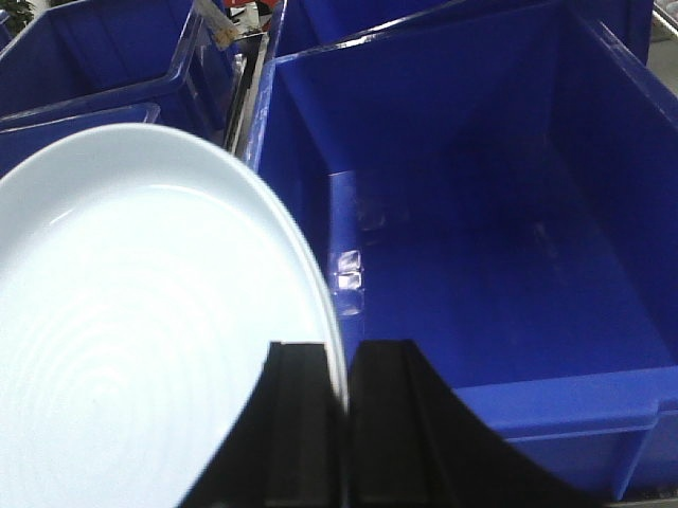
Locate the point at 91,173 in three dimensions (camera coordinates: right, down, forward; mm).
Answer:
(-77, -20, 164)

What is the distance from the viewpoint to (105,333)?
0.162m

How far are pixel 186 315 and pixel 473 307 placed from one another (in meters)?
0.396

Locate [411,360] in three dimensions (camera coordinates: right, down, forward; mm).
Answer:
(14, 24, 102)

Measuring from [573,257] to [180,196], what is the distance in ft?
1.502

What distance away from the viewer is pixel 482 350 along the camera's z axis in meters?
0.470

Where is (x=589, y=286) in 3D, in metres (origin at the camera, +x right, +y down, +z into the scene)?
(0.234, 0.046, 0.491)

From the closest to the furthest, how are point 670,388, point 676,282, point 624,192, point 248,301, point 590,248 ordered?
point 248,301 < point 670,388 < point 676,282 < point 624,192 < point 590,248

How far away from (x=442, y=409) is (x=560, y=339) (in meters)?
0.418

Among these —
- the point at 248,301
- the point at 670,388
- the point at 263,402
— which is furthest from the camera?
the point at 670,388

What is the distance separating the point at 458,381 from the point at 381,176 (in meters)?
0.315

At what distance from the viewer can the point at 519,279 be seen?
51.5cm

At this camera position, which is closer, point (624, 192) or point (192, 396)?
point (192, 396)

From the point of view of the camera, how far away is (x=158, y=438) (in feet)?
0.483

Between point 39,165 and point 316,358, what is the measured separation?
11.5 centimetres

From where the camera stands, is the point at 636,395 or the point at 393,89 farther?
the point at 393,89

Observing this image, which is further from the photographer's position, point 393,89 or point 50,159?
point 393,89

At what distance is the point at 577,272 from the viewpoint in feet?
1.655

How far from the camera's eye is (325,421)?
3.44 inches

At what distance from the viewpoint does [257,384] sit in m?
0.097

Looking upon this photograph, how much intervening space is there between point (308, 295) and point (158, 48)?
1.063 metres

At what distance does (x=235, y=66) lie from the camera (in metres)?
1.038

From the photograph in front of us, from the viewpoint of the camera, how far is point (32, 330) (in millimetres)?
171
